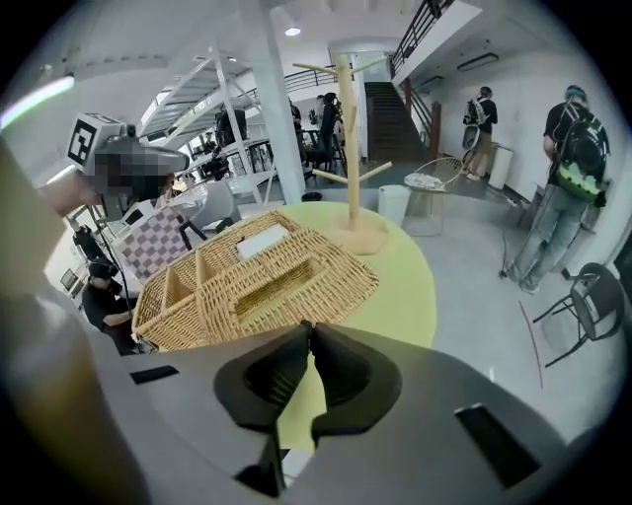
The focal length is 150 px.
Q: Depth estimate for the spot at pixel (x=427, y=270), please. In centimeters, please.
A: Its depth is about 23.4 centimeters.
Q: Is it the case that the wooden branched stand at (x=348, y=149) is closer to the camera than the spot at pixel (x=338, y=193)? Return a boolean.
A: True
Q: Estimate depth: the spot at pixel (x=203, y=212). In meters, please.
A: About 0.972 meters from the camera.
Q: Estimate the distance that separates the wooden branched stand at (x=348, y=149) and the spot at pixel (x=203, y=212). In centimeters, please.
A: roughly 118.2 centimeters
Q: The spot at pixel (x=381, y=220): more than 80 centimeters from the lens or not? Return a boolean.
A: False
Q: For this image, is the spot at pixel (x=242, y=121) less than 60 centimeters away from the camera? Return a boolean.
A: False
